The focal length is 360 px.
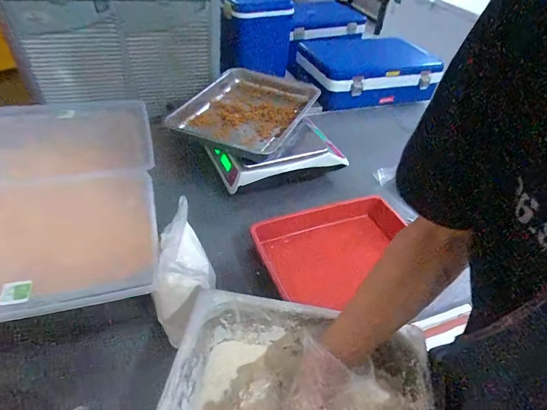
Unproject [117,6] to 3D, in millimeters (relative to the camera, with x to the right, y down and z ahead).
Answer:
(-372, -475, 866)

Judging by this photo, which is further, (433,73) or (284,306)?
(433,73)

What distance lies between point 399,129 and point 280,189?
26.09 inches

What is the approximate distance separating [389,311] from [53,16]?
0.96 meters

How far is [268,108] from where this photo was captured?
1019 mm

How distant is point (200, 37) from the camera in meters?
1.07

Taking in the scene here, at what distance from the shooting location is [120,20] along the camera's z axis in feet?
2.93

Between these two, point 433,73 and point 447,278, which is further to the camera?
point 433,73

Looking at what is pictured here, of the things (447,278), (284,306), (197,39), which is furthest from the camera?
(197,39)

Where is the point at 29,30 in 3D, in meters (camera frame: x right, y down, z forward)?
(-0.592, -0.422, 0.882)

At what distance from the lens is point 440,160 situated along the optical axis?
368 mm

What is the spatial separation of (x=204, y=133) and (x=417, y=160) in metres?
0.59

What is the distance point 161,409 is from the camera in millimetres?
417

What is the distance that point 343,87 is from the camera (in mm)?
1259

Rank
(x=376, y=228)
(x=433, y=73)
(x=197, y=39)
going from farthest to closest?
(x=433, y=73)
(x=197, y=39)
(x=376, y=228)

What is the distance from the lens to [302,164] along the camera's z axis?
910 millimetres

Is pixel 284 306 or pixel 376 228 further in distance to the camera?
pixel 376 228

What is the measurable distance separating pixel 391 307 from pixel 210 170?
521 millimetres

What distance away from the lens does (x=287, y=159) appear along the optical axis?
875 millimetres

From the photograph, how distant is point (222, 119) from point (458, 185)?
701 millimetres

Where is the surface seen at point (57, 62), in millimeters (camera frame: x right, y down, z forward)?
(-600, -398, 1012)

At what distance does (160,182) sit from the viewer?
76.3cm

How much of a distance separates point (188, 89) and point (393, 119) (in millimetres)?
752
